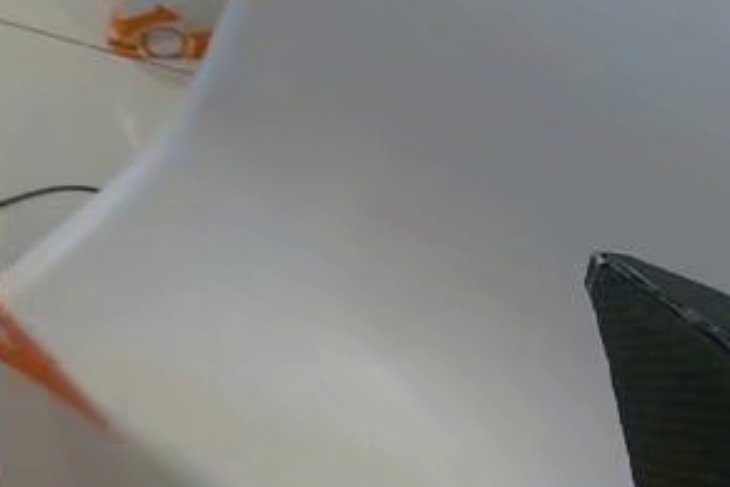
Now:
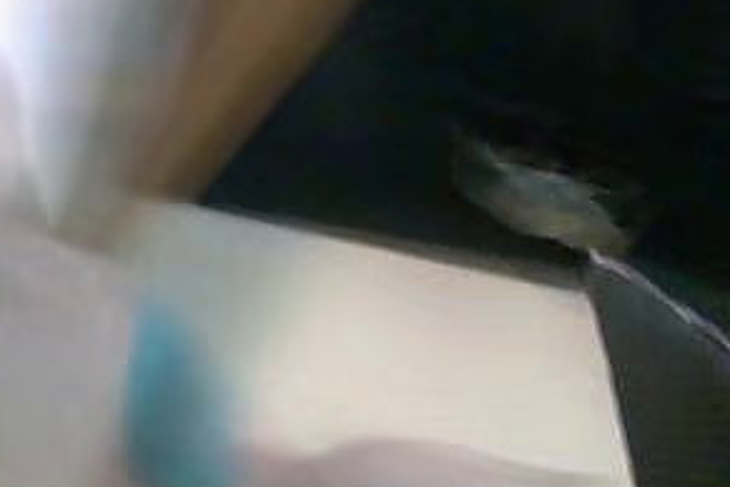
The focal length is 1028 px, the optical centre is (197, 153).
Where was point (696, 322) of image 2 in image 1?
on the gripper
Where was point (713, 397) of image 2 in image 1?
on the gripper
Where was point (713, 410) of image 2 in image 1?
on the gripper
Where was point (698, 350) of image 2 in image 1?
on the gripper
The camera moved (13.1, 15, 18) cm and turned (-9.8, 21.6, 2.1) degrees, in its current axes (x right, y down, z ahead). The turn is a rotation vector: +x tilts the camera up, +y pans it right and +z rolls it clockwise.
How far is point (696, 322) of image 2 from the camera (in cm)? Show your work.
Same point in image 1: it moves with the camera, so can't triangulate
Depth ≈ 8.8 cm
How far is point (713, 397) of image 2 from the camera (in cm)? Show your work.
Same point in image 1: it moves with the camera, so can't triangulate
Depth ≈ 8.4 cm
